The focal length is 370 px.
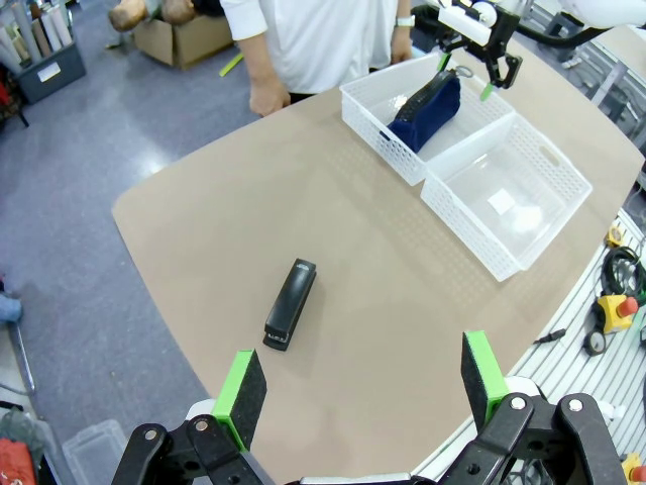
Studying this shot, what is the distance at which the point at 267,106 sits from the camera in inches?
31.76

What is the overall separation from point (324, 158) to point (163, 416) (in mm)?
1147

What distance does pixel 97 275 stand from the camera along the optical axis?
1421 millimetres

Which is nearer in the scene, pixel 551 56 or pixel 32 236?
pixel 32 236

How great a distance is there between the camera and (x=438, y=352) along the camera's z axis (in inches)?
18.81

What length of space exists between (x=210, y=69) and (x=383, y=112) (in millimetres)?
1887

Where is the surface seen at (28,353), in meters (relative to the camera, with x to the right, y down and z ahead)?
(-1.330, 0.470, 1.210)

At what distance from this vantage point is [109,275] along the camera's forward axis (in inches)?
56.19

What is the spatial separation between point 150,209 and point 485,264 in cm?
53.9

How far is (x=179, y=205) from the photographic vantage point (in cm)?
55.1

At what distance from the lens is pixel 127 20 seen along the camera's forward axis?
166.5 cm

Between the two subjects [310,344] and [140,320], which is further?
[140,320]

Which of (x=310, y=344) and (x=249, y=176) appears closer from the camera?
(x=310, y=344)

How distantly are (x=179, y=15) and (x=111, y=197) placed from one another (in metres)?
1.123

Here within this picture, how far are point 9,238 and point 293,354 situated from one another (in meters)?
1.946

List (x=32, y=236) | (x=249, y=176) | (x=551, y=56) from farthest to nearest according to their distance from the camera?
1. (x=551, y=56)
2. (x=32, y=236)
3. (x=249, y=176)

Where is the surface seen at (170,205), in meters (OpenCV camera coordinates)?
(-0.248, -0.069, 0.550)

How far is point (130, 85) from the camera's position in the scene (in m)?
2.030

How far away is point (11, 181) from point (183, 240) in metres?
2.066

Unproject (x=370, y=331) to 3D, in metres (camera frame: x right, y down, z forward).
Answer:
(0.062, 0.113, 0.485)

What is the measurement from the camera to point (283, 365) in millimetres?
456

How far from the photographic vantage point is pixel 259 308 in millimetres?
488

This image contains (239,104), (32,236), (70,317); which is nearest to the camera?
(70,317)
